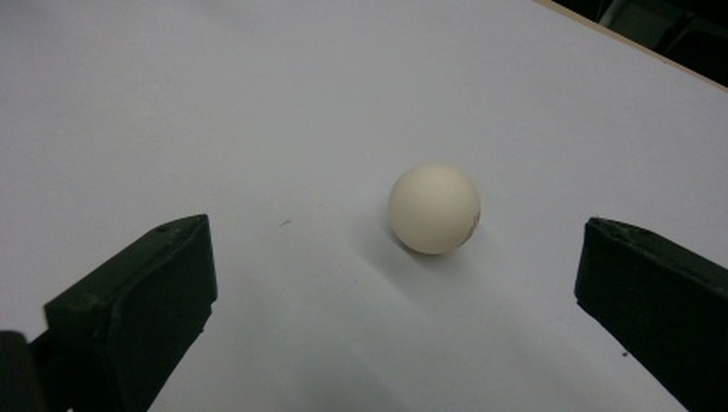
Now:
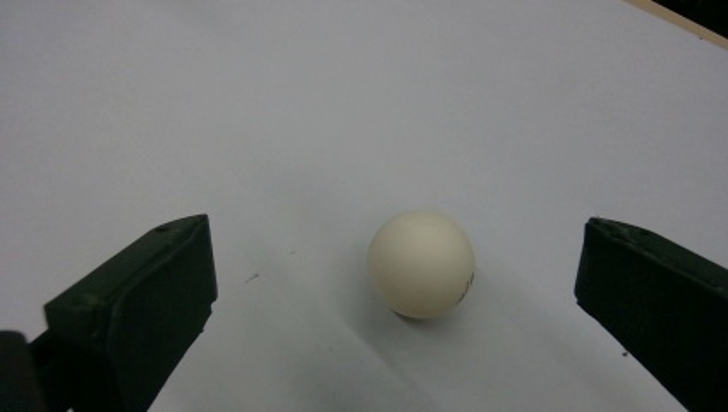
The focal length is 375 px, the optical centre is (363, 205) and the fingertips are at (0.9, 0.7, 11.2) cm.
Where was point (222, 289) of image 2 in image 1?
[259, 231]
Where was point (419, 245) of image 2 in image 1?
[433, 190]
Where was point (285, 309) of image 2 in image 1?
[314, 248]
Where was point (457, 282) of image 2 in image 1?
[466, 219]
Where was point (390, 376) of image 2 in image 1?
[404, 306]
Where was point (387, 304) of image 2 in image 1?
[403, 242]
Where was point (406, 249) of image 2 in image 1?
[421, 194]
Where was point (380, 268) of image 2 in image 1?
[398, 210]
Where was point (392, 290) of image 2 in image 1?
[408, 229]
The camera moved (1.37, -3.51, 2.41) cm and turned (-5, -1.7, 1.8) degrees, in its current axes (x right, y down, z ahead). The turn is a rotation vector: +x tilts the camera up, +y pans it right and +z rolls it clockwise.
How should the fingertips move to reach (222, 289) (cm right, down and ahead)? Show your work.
In image 1: (259, 231)
Lens distortion: small
With the camera's turn undone = (259, 231) rotated by (5, 1.7, -1.8) degrees = (271, 201)
Parallax in y = 201 - 289 = -88 px
Pixels from centre = 201 - 205 = -4 px
Depth = (focal length * move down - pixels from centre * move ahead) / parallax = (375 * (-3.51) - (-4) * 2.41) / (-88) = (-1316.25 - (-9.64)) / (-88) = -1306.61 / (-88) = 14.8 cm
Right of the camera = (x - centre x) * depth / focal length = (222 - 363) * 14.8 / 375 = -5.6 cm
Down from the camera = (y - centre y) * depth / focal length = (289 - 205) * 14.8 / 375 = 3.3 cm
From the fingertips = (right, down, depth) - fingertips = (-5.6, 3.3, 14.8) - (0.9, 0.7, 11.2) = (-6.5, 2.6, 3.6) cm
Between the fingers? no
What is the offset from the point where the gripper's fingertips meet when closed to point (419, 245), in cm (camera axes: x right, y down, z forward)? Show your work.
In image 1: (433, 190)
Lens distortion: small
With the camera's turn undone = (433, 190) rotated by (5, 1.7, -1.8) degrees = (444, 154)
Parallax in y = 154 - 245 = -91 px
Pixels from centre = 154 - 205 = -51 px
Depth = (focal length * move down - pixels from centre * move ahead) / parallax = (375 * (-3.51) - (-51) * 2.41) / (-91) = (-1316.25 - (-122.91)) / (-91) = -1193.34 / (-91) = 13.1 cm
Right of the camera = (x - centre x) * depth / focal length = (419 - 363) * 13.1 / 375 = 2.0 cm
Down from the camera = (y - centre y) * depth / focal length = (245 - 205) * 13.1 / 375 = 1.4 cm
From the fingertips = (right, down, depth) - fingertips = (2.0, 1.4, 13.1) - (0.9, 0.7, 11.2) = (1.1, 0.7, 1.9) cm
Between the fingers? no
